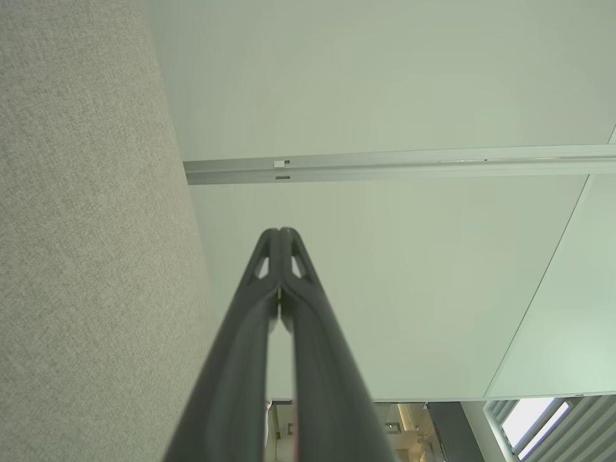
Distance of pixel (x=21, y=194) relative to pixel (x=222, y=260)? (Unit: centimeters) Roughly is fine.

74 cm

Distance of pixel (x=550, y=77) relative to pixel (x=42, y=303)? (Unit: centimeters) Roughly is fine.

89 cm

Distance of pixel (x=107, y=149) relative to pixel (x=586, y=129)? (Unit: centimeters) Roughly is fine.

93 cm

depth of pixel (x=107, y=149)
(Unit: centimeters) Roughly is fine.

21 cm

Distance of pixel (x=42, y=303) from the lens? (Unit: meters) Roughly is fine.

0.15 m

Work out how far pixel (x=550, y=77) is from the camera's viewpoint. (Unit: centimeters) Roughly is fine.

67 cm

